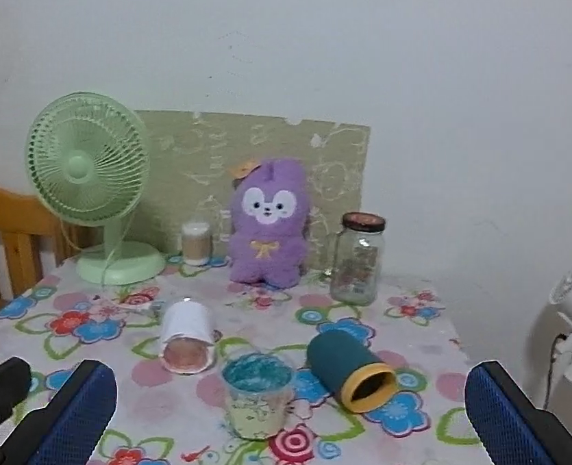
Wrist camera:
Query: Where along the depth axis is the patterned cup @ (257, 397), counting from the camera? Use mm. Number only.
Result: 363
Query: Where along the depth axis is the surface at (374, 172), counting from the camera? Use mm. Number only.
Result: 779
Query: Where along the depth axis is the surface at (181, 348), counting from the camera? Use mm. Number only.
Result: 476
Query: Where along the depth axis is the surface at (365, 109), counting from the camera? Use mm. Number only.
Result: 745
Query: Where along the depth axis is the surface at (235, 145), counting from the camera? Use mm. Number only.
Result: 786
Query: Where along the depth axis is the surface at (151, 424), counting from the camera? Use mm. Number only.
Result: 394
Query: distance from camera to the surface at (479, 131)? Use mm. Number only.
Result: 737
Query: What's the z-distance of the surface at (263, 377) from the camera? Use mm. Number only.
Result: 432
